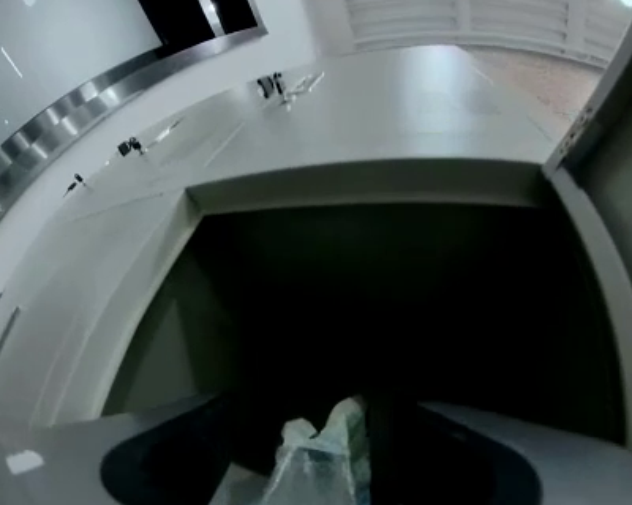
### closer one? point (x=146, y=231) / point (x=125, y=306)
Point (x=125, y=306).

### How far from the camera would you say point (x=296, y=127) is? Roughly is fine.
20 centimeters.

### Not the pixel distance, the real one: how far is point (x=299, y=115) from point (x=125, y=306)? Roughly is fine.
21 centimeters.

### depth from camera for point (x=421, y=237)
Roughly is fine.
16 centimeters.

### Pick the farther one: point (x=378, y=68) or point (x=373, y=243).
Point (x=378, y=68).

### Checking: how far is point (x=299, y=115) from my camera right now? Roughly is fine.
21 centimeters.

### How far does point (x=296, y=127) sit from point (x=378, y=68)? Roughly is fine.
20 centimeters.

